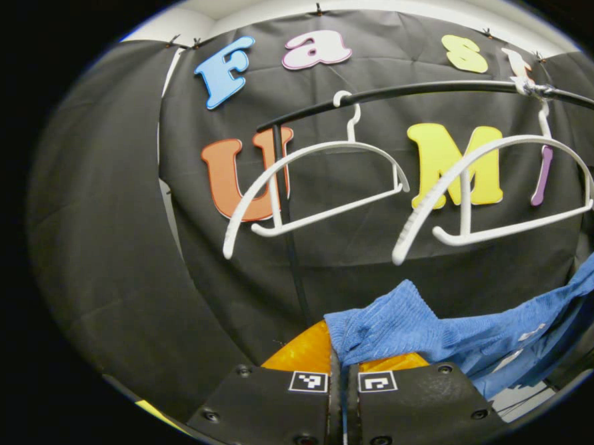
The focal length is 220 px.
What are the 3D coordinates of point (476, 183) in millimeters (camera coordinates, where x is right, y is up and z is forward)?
(521, 138, 459)

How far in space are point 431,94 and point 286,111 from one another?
0.424 m

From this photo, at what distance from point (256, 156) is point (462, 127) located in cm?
60.9

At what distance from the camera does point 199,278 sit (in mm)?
721

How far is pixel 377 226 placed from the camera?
1.804ft

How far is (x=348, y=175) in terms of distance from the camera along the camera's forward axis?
1.753 ft

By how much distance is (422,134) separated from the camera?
1.515 ft

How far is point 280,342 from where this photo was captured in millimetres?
742

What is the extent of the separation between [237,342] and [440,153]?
1080 mm

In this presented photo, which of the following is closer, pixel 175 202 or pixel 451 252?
pixel 451 252

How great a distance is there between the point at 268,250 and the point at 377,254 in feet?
1.046

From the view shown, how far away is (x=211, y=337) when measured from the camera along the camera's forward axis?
660mm

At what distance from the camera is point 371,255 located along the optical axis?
57.2cm

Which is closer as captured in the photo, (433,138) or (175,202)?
(433,138)

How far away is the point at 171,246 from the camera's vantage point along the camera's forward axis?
608 mm

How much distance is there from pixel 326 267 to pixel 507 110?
34.17 inches

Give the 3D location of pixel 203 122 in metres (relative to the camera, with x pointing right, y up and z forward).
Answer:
(-0.323, 0.357, 0.576)

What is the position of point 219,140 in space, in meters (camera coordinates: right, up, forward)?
(-0.248, 0.276, 0.579)

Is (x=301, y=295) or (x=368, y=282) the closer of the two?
(x=301, y=295)

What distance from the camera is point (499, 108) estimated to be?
354mm

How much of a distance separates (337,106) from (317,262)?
1.568 ft
